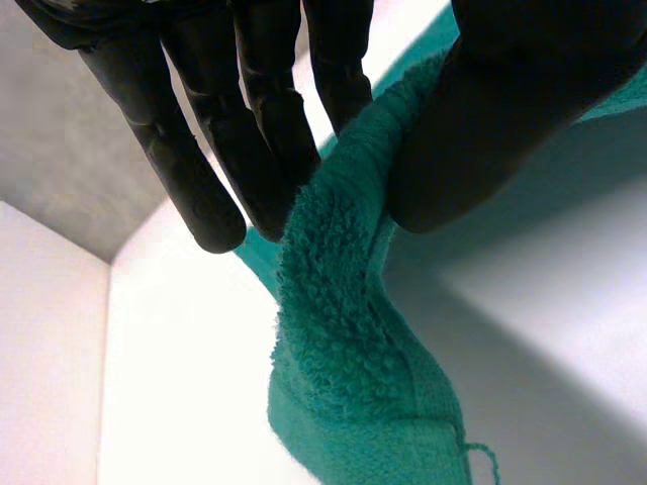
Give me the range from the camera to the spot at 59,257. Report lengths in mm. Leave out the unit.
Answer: 615
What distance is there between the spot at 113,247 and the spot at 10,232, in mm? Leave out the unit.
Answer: 162
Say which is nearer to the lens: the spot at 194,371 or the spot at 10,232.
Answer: spot at 194,371
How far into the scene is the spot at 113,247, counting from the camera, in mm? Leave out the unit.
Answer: 713
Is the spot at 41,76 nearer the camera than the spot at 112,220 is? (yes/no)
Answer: Yes
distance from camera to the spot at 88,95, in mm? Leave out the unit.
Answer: 607
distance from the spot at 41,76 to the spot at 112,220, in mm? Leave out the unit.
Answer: 240
